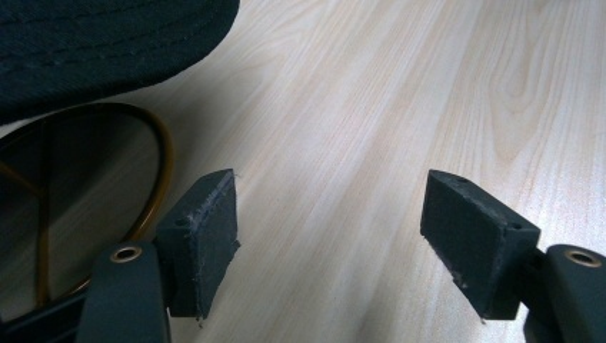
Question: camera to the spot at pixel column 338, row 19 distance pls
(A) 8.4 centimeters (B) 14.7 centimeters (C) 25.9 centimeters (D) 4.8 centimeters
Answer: (C) 25.9 centimeters

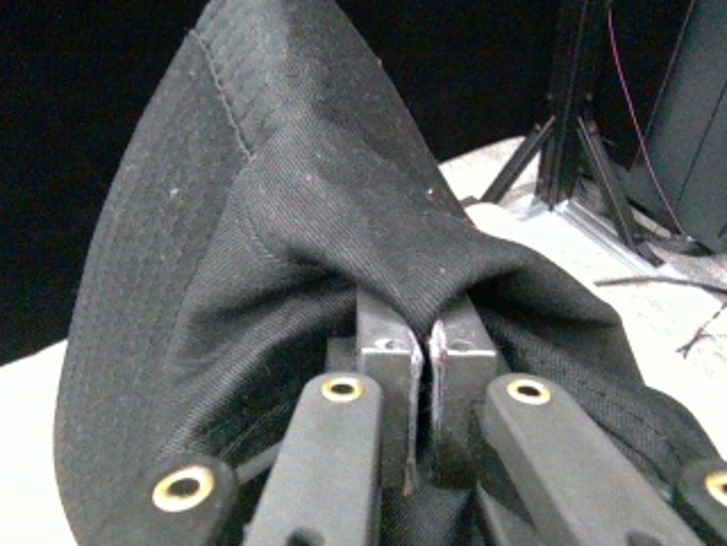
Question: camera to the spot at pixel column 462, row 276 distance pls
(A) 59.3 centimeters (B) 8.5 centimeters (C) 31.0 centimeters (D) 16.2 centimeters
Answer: (B) 8.5 centimeters

